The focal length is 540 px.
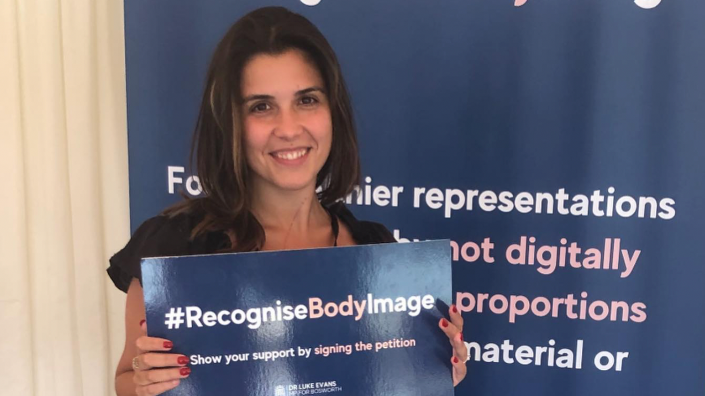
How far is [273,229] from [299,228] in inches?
2.2

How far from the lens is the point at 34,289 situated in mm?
1551

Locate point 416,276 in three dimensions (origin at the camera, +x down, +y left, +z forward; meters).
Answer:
(0.15, -0.12, 1.00)

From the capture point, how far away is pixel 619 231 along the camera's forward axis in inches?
53.0

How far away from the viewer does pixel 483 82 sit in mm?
1327

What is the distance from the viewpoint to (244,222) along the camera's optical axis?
110 centimetres

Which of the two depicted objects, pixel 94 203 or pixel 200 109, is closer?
pixel 200 109

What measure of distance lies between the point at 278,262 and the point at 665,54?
103cm

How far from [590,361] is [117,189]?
4.59 feet

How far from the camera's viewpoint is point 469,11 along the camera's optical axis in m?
1.31

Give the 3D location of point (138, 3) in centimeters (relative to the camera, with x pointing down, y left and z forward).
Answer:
(-48, 53, 133)

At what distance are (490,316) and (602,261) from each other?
32 centimetres

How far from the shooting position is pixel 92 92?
4.95 ft

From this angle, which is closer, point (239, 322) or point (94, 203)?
point (239, 322)

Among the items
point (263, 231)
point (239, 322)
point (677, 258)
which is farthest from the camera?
point (677, 258)

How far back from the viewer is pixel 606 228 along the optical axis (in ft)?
4.42

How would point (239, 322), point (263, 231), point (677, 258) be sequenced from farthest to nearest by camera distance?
point (677, 258) → point (263, 231) → point (239, 322)

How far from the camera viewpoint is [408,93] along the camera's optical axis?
4.42 ft

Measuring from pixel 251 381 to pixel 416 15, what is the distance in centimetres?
92

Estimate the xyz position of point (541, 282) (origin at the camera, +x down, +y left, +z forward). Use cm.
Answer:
(22, -49, 140)

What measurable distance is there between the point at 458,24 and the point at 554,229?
57 centimetres

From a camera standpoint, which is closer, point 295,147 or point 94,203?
point 295,147

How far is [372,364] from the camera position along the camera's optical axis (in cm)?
100
